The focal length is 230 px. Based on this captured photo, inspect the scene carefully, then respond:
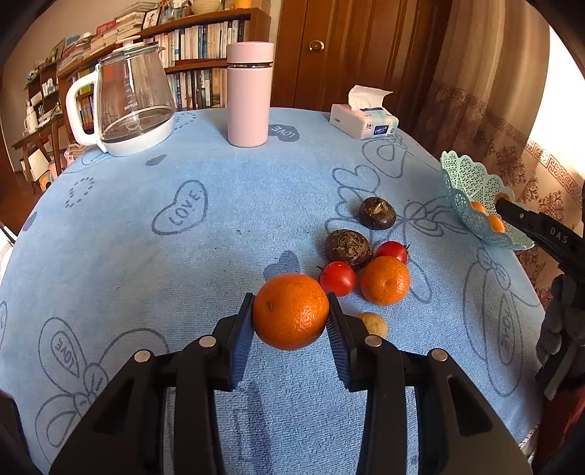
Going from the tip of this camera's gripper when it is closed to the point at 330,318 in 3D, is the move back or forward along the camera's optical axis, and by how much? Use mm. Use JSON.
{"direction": "back", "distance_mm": 30}

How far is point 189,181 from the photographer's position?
0.244m

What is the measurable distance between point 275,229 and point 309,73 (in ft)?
3.634

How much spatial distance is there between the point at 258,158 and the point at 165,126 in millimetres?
188

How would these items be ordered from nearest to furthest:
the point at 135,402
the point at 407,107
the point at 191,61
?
the point at 135,402
the point at 191,61
the point at 407,107

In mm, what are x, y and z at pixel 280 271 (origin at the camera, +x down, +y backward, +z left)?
(25, -183, 8)

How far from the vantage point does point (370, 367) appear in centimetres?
6.6

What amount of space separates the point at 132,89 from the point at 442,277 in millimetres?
500

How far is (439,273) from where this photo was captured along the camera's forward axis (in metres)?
0.199

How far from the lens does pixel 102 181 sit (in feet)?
0.749

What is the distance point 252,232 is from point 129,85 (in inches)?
12.85

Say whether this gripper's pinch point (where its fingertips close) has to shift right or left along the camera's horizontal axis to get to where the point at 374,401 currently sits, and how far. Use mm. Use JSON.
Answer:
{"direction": "right", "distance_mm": 24}

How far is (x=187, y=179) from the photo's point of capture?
9.69 inches

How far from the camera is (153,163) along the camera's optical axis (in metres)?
0.262

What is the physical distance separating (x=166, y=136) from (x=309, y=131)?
26.0cm

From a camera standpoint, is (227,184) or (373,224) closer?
(373,224)

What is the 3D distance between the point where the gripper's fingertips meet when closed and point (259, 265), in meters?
0.062

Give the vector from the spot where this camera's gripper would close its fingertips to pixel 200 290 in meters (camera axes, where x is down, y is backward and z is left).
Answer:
(0.004, -0.031, 0.069)

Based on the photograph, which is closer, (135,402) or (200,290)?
(135,402)

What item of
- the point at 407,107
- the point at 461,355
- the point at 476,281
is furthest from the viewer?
the point at 407,107

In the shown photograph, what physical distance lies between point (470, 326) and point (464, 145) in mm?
828

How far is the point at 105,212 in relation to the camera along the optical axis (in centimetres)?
19.5

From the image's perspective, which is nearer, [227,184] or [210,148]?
[227,184]

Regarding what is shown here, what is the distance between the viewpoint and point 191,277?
0.168 m

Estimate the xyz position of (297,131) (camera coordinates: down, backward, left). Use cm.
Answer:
(-19.7, -37.1, -1.3)

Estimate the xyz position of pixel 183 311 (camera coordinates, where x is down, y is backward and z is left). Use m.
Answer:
(0.052, -0.148, 0.080)

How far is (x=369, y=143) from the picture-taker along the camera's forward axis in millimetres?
377
